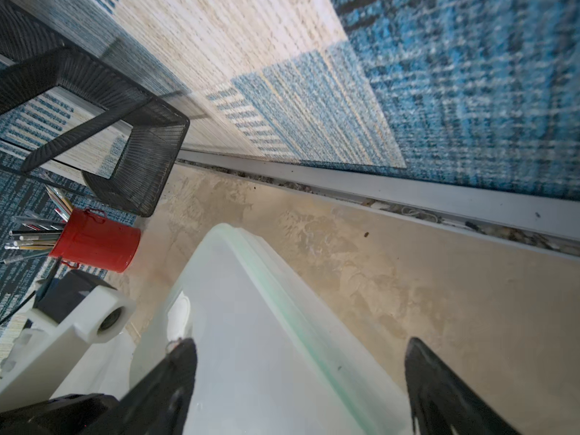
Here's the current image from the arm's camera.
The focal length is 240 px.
- the surface at (78, 255) to the surface at (353, 131) straight line (mm): 524
- the surface at (385, 298) z-depth (mm): 165
- the surface at (353, 131) camera range (mm): 194
- camera-to-surface at (524, 113) distance (mm): 111
- 3D distance between the surface at (364, 172) and the surface at (492, 338) (mm): 159
- range the surface at (68, 368) to the surface at (385, 298) (mm): 225
- the surface at (492, 338) distance from viewpoint (mm): 123
